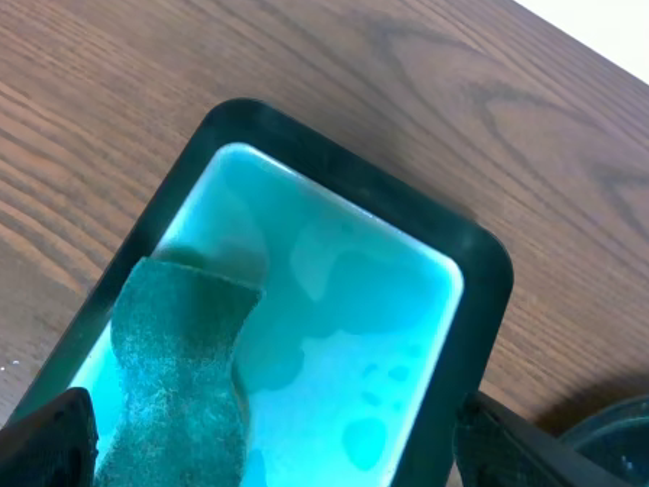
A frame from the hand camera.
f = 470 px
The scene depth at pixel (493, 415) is 9 cm.
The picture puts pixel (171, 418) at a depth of 20 cm.
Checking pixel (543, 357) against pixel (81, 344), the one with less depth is pixel (81, 344).
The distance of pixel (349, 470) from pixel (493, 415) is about 19 cm.
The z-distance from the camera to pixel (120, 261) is 22 cm.
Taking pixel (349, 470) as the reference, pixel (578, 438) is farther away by 4 cm.
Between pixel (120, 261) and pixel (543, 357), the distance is 26 cm.
